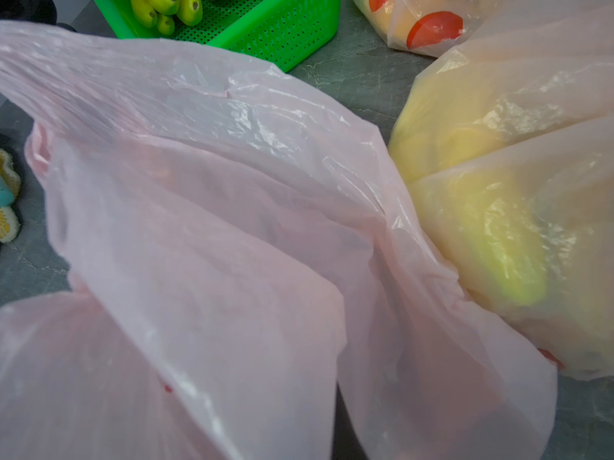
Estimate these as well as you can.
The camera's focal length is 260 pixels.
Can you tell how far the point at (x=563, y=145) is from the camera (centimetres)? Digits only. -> 11.1
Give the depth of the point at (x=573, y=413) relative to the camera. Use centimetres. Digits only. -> 17.2
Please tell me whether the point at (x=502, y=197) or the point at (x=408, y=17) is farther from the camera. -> point at (x=408, y=17)
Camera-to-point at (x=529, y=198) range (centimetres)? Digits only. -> 11.8
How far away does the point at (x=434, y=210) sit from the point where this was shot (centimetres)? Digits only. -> 14.0
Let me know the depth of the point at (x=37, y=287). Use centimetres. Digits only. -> 30.2
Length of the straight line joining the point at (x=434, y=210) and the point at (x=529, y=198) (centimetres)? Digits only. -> 4.0
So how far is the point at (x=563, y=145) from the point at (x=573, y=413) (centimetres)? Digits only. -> 17.3
